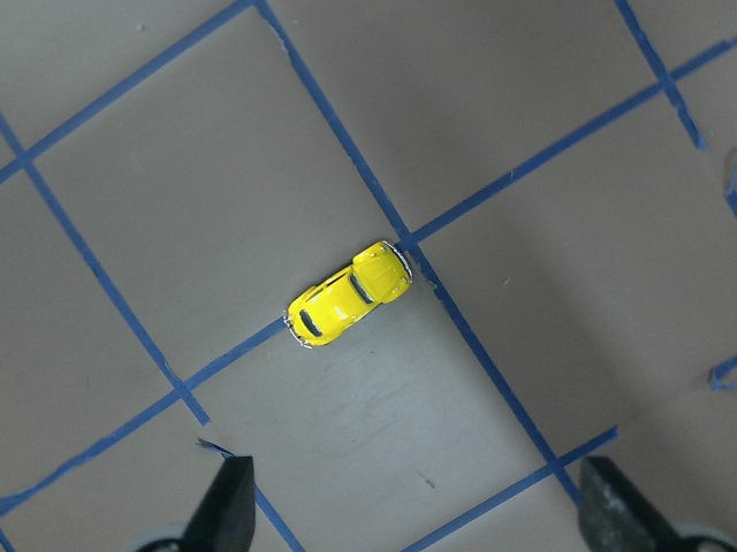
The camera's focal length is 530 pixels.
The real-world width of the yellow beetle car is close to 0.04 metres.
Based on the photo, the length of the yellow beetle car is estimated at 0.11 metres.
